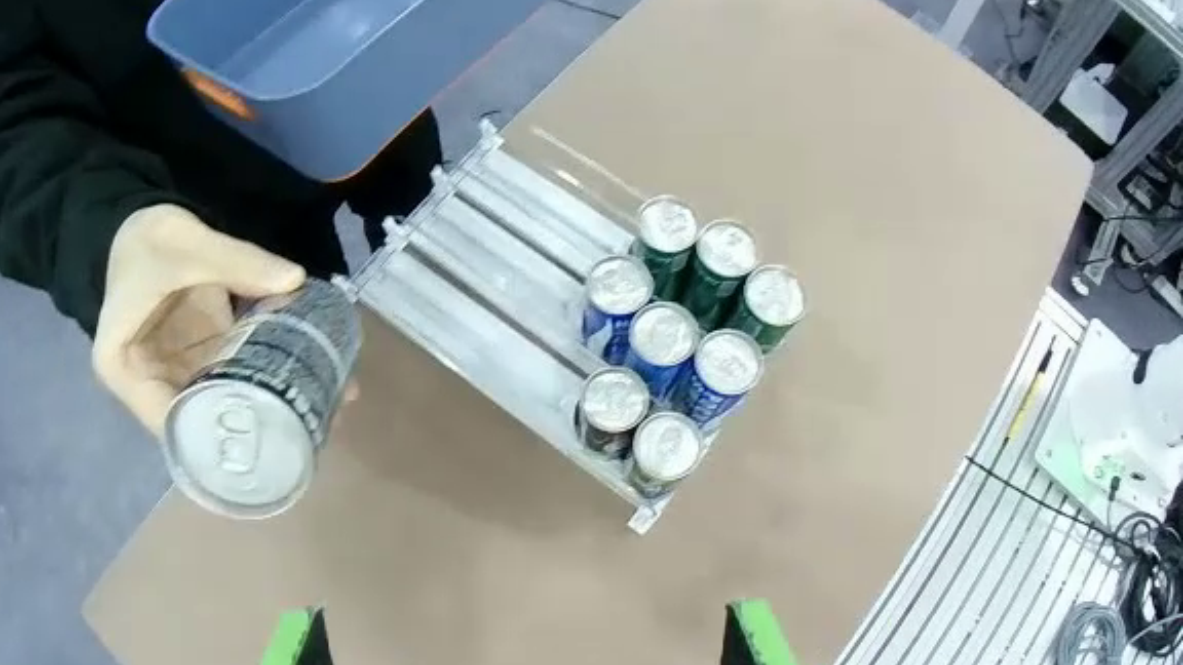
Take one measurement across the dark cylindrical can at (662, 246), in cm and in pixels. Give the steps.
Physical span ≈ 4.3 cm
Edge pixels: (637, 240), (689, 254)
Span in pixels = √((689 - 637)² + (254 - 240)²) = 54 px
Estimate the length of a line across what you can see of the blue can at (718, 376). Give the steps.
Physical span ≈ 4.8 cm
Edge pixels: (694, 357), (744, 397)
Span in pixels = √((744 - 694)² + (397 - 357)²) = 64 px
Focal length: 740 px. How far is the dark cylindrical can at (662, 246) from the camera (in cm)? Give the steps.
Depth = focal length × physical span / span in pixels = 740 × 4.3 / 54 = 58.9 cm
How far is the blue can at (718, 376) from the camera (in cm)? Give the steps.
Depth = focal length × physical span / span in pixels = 740 × 4.8 / 64 = 55.5 cm
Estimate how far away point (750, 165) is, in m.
0.75
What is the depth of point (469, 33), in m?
0.49
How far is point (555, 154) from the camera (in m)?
0.76
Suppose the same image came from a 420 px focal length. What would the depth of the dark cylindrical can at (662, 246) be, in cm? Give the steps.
Depth = focal length × physical span / span in pixels = 420 × 4.3 / 54 = 33.4 cm
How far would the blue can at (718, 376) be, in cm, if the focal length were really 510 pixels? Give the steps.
Depth = focal length × physical span / span in pixels = 510 × 4.8 / 64 = 38.2 cm
